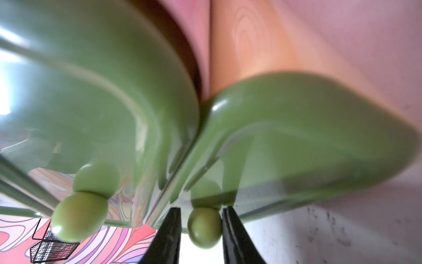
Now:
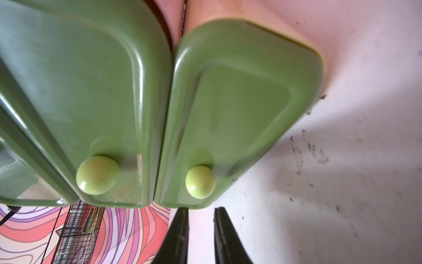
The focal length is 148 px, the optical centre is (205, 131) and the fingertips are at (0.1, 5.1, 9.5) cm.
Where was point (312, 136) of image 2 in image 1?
[334, 208]
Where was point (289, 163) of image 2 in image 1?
[301, 222]
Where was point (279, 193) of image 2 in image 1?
[284, 249]
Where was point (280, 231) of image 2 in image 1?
out of view
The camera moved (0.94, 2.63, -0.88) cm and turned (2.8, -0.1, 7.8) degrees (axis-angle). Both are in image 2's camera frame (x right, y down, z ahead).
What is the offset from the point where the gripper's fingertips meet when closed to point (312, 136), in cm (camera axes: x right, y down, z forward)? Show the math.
Same point in image 1: (334, 208)
Lens distortion: small
With the camera's turn undone = (334, 208) rotated by (-2.8, 0.1, -7.8) degrees = (348, 199)
Parallax in y = 199 - 136 = 63 px
Pixels from centre = 199 - 131 = 68 px
Depth = (focal length · move down - pixels from centre · move ahead) / parallax = (148 · 2.63 - 68 · (-0.88)) / 63 = (389.24 - (-59.84)) / 63 = 449.08 / 63 = 7.1 cm
Right of the camera = (x - centre x) · depth / focal length = (312 - 205) · 7.1 / 148 = 5.1 cm
Down from the camera = (y - centre y) · depth / focal length = (136 - 131) · 7.1 / 148 = 0.2 cm
Offset = (right, down, depth) - fingertips = (5.1, 0.2, 7.1) - (0.1, 5.1, 9.5) = (5.0, -4.9, -2.4) cm
Between the fingers? no
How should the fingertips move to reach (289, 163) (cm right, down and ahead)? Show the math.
Same point in image 1: (301, 222)
Lens distortion: small
With the camera's turn undone = (301, 222) rotated by (-2.8, 0.1, -7.8) degrees = (317, 218)
Parallax in y = 218 - 163 = 55 px
Pixels from centre = 218 - 131 = 87 px
Depth = (focal length · move down - pixels from centre · move ahead) / parallax = (148 · 2.63 - 87 · (-0.88)) / 55 = (389.24 - (-76.56)) / 55 = 465.8 / 55 = 8.5 cm
Right of the camera ≈ 4.9 cm
Down from the camera ≈ 1.7 cm
Offset = (right, down, depth) - fingertips = (4.9, 1.7, 8.5) - (0.1, 5.1, 9.5) = (4.8, -3.4, -1.0) cm
Between the fingers? no
